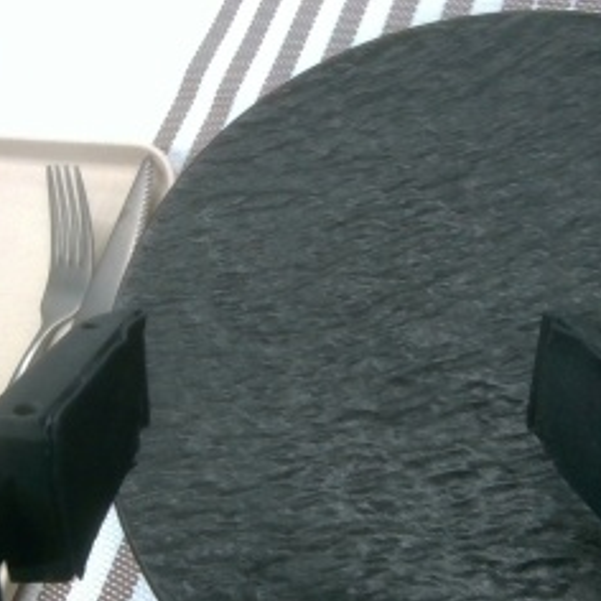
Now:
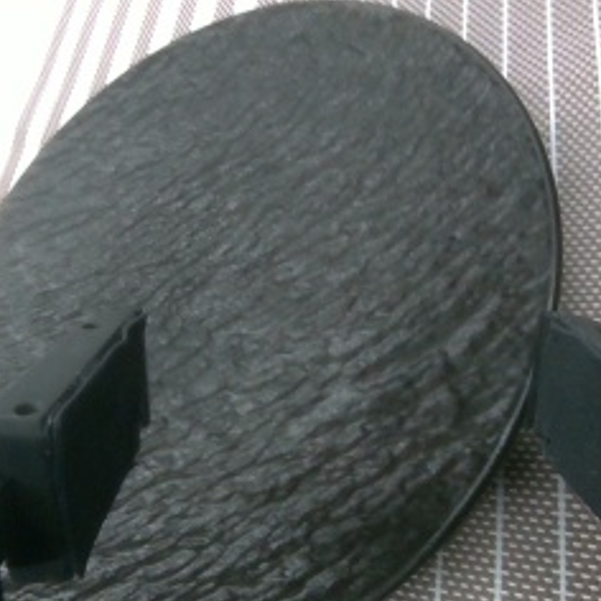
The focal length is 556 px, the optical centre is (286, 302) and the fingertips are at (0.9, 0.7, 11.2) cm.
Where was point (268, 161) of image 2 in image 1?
[530, 191]
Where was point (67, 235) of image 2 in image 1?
[262, 215]
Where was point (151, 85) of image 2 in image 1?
[388, 68]
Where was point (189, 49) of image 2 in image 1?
[444, 38]
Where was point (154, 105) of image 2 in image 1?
[387, 92]
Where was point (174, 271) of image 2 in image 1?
[397, 288]
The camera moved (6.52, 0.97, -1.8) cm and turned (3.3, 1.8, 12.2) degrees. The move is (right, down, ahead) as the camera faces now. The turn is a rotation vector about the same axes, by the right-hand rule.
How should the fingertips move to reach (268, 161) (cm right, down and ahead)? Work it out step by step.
Same point in image 1: (530, 191)
Lens distortion: small
Without the rotation = (530, 191) rotated by (-3.3, -1.8, -12.2) degrees = (482, 179)
Parallax in x = 482 − 268 = 214 px
Pixels from centre = 482 − 286 = 196 px
Depth = (focal length × move right − pixels from centre × move ahead) ÷ parallax = (556 × 6.52 − 196 × (-1.8)) ÷ 214 = (3625.12 − (-352.8)) ÷ 214 = 3977.92 ÷ 214 = 18.6 cm
Right of the camera = (x − centre x) × depth ÷ focal length = (268 − 286) × 18.6 ÷ 556 = -0.6 cm
Down from the camera = (y − centre y) × depth ÷ focal length = (161 − 302) × 18.6 ÷ 556 = -4.7 cm
From the fingertips = (right, down, depth) − fingertips = (-0.6, -4.7, 18.6) − (0.9, 0.7, 11.2) = (-1.5, -5.4, 7.4) cm
Between the fingers? no
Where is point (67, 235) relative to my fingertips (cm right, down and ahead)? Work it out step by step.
Same point in image 1: (262, 215)
Lens distortion: small
Without the rotation = (262, 215) rotated by (-3.3, -1.8, -12.2) degrees = (230, 256)
Parallax in x = 230 − 67 = 163 px
Pixels from centre = 230 − 286 = -56 px
Depth = (focal length × move right − pixels from centre × move ahead) ÷ parallax = (556 × 6.52 − (-56) × (-1.8)) ÷ 163 = (3625.12 − 100.8) ÷ 163 = 3524.32 ÷ 163 = 21.6 cm
Right of the camera = (x − centre x) × depth ÷ focal length = (67 − 286) × 21.6 ÷ 556 = -8.5 cm
Down from the camera = (y − centre y) × depth ÷ focal length = (235 − 302) × 21.6 ÷ 556 = -2.6 cm
From the fingertips = (right, down, depth) − fingertips = (-8.5, -2.6, 21.6) − (0.9, 0.7, 11.2) = (-9.4, -3.3, 10.4) cm
Between the fingers? no
